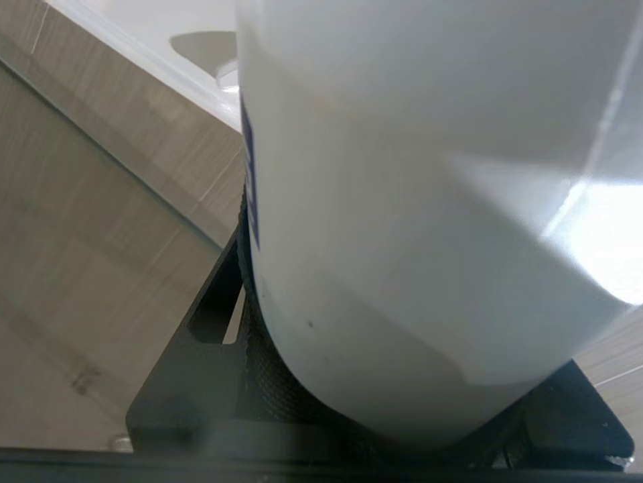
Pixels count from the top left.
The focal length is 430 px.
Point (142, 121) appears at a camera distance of 59.6 cm.
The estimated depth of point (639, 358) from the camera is 57.0 cm.
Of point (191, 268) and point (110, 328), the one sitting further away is point (110, 328).
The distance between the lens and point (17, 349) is 104.1 cm.
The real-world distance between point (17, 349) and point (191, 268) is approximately 62.9 cm.
